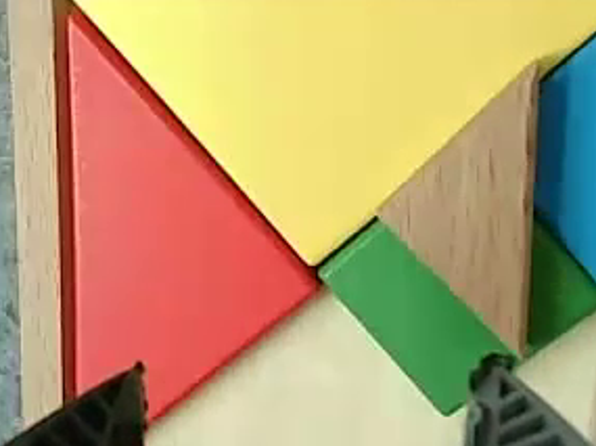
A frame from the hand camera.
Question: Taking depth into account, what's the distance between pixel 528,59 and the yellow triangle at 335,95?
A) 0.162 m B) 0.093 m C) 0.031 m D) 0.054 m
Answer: C)

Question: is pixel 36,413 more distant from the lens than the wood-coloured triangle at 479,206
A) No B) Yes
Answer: B)

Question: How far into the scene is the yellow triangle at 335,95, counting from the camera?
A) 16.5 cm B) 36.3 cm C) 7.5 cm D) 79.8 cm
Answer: A)

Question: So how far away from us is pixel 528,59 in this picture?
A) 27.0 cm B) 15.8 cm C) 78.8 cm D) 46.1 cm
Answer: B)

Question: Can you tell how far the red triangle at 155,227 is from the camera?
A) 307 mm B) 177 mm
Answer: B)

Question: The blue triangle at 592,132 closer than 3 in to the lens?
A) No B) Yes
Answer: A)

